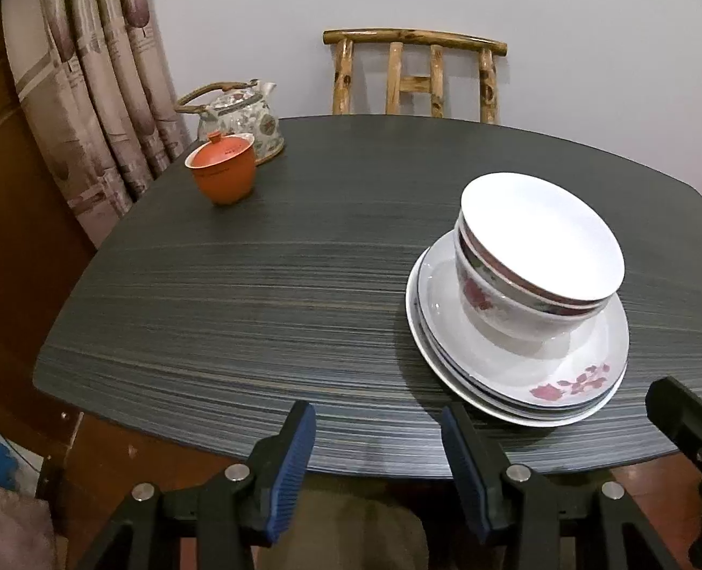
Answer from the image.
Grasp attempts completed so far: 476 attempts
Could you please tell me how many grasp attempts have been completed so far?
476 attempts
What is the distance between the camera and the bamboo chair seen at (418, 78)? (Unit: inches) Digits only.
24.5
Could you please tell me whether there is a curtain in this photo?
Yes, there is.
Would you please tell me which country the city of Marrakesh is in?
Morocco
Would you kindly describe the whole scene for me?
A dark, streaked table stands near a pale wall, with a stack of white plates and bowls on its right side. An orange lidded pot and a patterned teapot sit towards the back left, near a patterned curtain. A wooden chair is behind the table, and black gripper fingers show at the bottom of the view.
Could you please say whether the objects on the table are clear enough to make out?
Yes, the objects on the table are clear and easy to make out.
